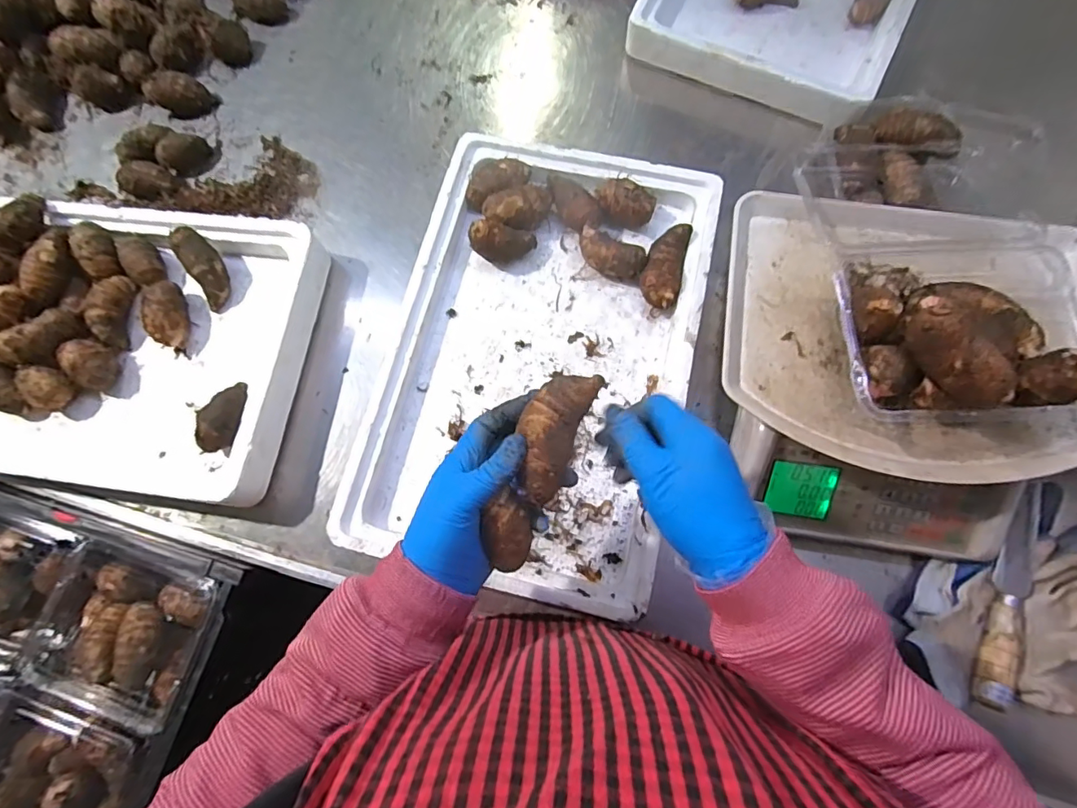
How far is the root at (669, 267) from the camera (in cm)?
54.5
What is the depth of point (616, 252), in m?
0.531
